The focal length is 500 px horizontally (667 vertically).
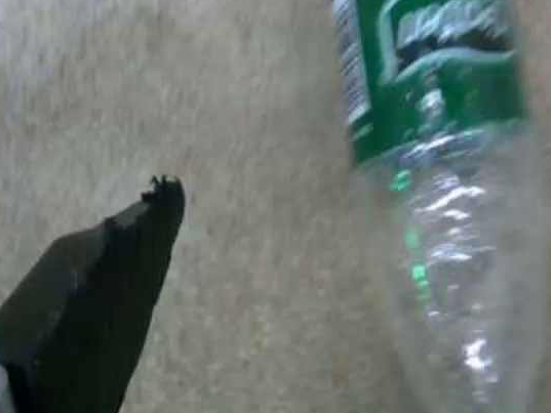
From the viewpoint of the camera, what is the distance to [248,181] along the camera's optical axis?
7.65 inches

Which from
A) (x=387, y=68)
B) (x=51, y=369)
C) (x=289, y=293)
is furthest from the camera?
(x=289, y=293)

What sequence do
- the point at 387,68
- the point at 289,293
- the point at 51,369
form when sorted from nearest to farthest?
1. the point at 51,369
2. the point at 387,68
3. the point at 289,293

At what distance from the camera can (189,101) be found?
202mm

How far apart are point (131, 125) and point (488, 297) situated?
0.463 feet

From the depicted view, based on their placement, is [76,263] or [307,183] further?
[307,183]

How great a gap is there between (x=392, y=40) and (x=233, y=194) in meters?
0.078

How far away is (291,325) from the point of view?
0.611ft

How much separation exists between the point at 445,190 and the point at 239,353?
0.291 ft

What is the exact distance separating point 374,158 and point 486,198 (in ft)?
0.118

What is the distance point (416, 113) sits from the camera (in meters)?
0.143

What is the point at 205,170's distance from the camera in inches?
7.80

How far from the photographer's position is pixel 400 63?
0.144 m

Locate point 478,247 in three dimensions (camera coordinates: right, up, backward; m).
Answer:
(0.062, -0.010, -0.147)

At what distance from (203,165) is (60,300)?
119 millimetres

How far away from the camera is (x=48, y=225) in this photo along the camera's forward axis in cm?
20.8

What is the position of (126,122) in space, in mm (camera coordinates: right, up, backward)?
(-57, 25, -206)

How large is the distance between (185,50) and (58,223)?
0.070 meters

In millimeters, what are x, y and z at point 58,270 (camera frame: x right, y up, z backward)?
(-36, -8, -90)

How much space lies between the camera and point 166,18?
207 mm

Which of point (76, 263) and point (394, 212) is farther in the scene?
point (394, 212)

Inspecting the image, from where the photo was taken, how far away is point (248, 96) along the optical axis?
197 millimetres
